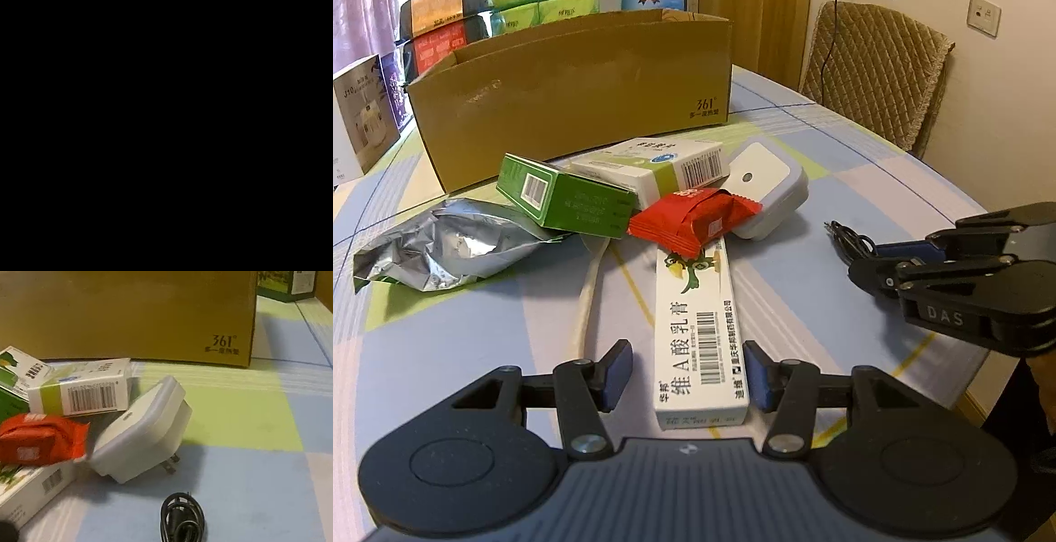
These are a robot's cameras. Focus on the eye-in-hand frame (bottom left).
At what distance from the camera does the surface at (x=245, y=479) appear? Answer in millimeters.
Depth: 212 mm.
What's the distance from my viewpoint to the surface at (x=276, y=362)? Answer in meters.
Roughly 0.371 m.
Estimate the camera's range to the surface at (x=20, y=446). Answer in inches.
I'd say 7.1 in.
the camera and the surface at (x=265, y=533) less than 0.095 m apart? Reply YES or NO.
NO.
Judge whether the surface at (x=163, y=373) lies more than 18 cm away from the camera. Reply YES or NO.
YES.
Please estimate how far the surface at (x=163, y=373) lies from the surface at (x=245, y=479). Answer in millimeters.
It's about 168 mm.
